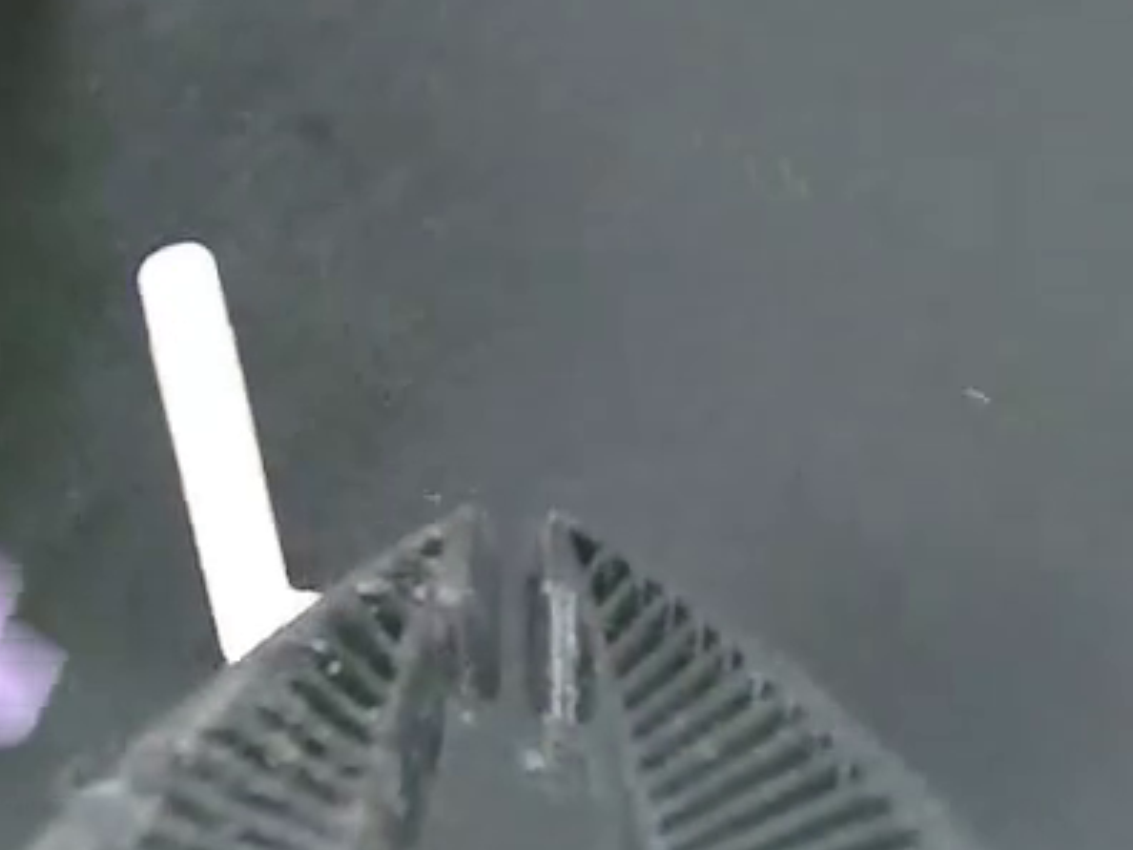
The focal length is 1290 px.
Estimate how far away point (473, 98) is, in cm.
25.9
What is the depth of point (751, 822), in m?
0.093
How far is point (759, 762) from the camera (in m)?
0.099
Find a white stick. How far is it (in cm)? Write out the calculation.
Position in the image: (181, 287)
Edge pixels: (179, 459), (256, 437)
Size in pixels = √((256 - 179)² + (459 - 437)²) = 80 px
Physical size ≈ 1.4 cm
Depth = focal length · physical size / size in pixels = 1290 · 1.4 / 80 = 22.6 cm
